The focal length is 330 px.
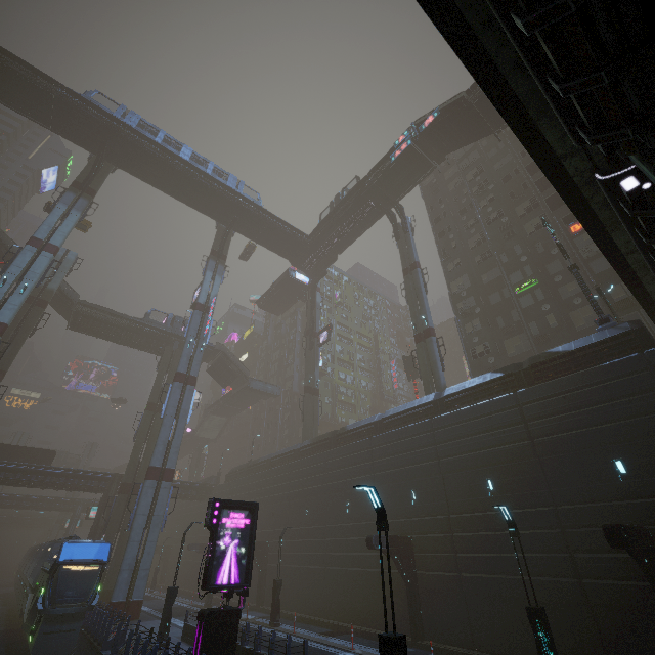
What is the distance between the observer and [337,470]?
28812 mm

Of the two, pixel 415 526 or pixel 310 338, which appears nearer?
pixel 415 526

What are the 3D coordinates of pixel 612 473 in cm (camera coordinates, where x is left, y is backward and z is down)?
(-1298, -1491, 664)

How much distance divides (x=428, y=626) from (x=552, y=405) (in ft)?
47.1

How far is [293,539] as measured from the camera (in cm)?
3033

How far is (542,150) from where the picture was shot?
7887 millimetres

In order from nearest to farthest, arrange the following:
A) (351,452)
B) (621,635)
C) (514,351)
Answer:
(621,635) → (351,452) → (514,351)

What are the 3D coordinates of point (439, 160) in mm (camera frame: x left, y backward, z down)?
(-13185, -38531, -19687)

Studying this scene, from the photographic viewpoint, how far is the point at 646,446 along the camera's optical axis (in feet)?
47.1

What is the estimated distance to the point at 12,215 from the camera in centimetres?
7856

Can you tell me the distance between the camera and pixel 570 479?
16016mm

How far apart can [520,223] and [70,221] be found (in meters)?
47.5

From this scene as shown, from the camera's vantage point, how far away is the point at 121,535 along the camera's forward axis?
32938mm

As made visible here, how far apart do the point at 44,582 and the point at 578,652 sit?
27.4m

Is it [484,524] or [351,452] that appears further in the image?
[351,452]

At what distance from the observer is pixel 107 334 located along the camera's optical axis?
4356 cm

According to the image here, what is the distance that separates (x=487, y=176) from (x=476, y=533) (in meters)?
39.2

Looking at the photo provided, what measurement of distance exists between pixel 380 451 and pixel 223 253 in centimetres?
3262

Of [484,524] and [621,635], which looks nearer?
[621,635]

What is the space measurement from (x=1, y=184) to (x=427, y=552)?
105 m

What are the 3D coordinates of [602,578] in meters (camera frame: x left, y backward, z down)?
(-11.74, -13.99, 10.73)

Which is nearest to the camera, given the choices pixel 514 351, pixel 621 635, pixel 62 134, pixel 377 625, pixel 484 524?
pixel 621 635

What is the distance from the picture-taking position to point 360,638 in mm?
18906
